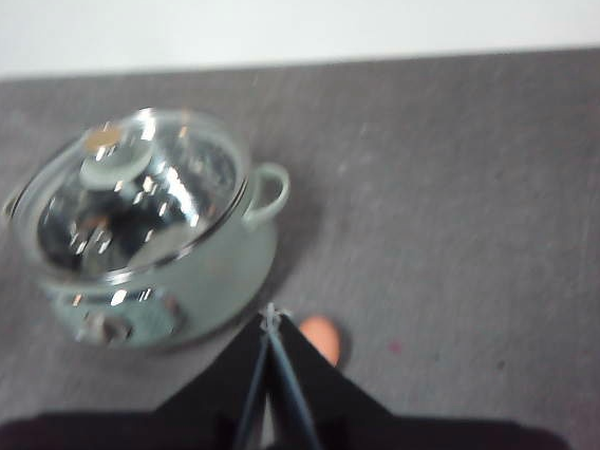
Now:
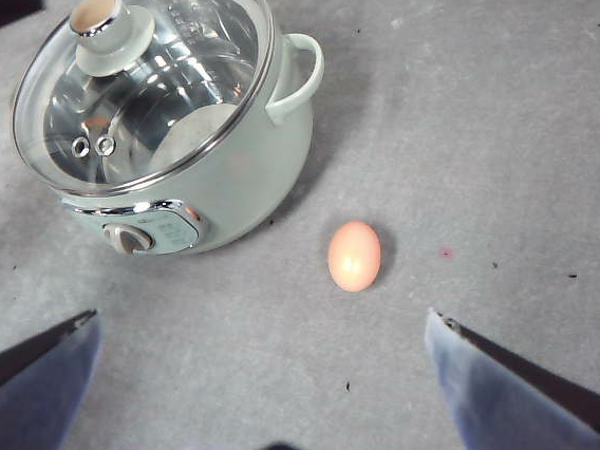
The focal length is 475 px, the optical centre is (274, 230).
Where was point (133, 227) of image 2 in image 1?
[116, 315]
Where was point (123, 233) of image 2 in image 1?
[105, 321]
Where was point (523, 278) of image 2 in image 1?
[460, 368]
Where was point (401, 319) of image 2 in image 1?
hidden
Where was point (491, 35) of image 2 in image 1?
[417, 179]
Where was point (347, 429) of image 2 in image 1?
out of view
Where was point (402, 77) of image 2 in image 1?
[350, 207]
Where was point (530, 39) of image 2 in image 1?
[447, 183]
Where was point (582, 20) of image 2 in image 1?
[485, 171]
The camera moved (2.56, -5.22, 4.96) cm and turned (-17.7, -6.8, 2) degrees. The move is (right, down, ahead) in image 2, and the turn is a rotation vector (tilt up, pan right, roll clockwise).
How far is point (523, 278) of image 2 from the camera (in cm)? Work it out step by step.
In image 1: (460, 368)
Lens distortion: small
With the camera's turn undone = (460, 368) rotated by (17.7, 6.8, -2) degrees = (522, 213)
Parallax in y = 213 - 278 = -65 px
Pixels from centre = 213 - 230 = -17 px
Depth = (focal length · move down - pixels from centre · move ahead) / parallax = (475 · (-5.22) - (-17) · 4.96) / (-65) = (-2479.5 - (-84.32)) / (-65) = -2395.18 / (-65) = 36.8 cm
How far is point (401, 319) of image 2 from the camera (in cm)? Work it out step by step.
In image 1: hidden, so can't triangulate
Estimated depth ≈ 37.9 cm
